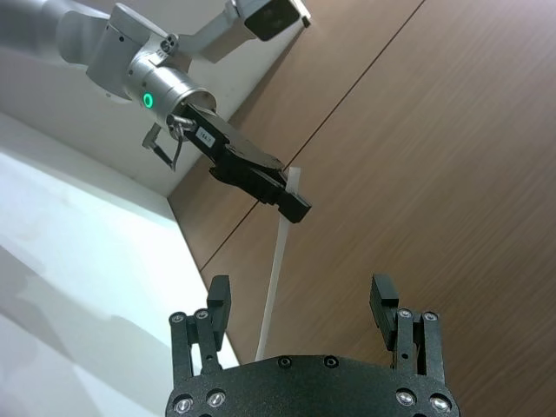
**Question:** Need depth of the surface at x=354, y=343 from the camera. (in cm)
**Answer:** 48.9 cm

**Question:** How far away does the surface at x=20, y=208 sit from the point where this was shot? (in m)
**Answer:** 0.525 m

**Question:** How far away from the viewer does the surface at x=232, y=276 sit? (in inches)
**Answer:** 28.2 in

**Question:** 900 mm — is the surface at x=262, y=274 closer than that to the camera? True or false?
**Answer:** true

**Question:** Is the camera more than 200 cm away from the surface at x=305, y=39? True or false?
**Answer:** false

